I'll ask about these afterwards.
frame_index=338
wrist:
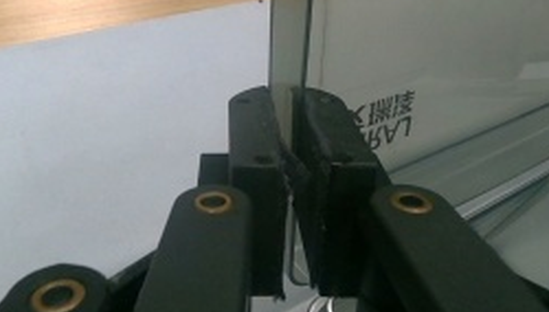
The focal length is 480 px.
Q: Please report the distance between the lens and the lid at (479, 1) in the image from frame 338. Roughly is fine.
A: 7 inches
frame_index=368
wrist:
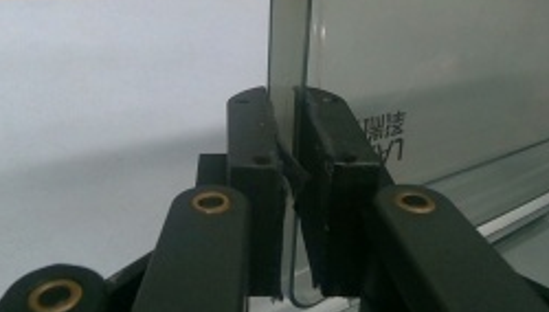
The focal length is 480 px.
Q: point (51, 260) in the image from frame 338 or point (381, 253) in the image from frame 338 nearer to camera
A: point (381, 253) in the image from frame 338
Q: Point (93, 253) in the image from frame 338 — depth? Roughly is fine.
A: 6 inches
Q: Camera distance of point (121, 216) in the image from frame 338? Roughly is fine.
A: 6 inches
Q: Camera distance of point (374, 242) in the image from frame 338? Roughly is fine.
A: 3 inches
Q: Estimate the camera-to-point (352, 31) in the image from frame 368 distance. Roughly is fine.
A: 5 inches
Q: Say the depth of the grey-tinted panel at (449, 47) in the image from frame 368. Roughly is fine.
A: 7 inches
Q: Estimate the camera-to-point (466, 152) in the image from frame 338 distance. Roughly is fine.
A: 7 inches
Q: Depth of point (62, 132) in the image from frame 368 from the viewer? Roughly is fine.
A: 6 inches
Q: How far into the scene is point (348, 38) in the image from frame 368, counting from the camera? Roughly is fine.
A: 5 inches
